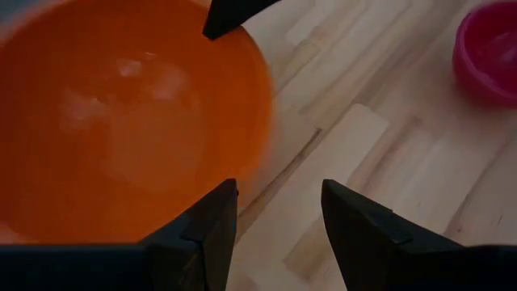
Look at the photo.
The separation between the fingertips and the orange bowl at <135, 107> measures 0.200 m.
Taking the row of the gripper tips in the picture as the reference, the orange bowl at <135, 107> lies above it.
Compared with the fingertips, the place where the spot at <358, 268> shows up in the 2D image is lower.
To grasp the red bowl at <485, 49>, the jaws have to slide right.
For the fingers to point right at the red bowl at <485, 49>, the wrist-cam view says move up.
